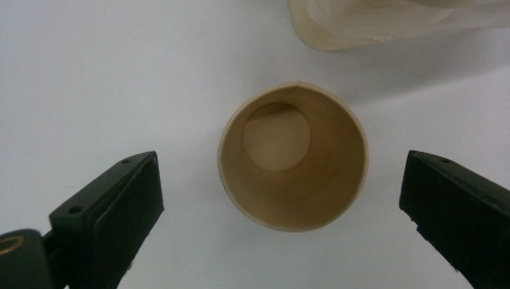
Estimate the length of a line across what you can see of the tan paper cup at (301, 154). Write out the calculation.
Real size ~ 7.2 cm
Edge pixels: (226, 192), (360, 125)
Size in pixels = sqrt((360 - 226)**2 + (192 - 125)**2) = 150 px
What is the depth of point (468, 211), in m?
0.07
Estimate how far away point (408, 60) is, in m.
0.20
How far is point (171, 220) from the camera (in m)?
0.21
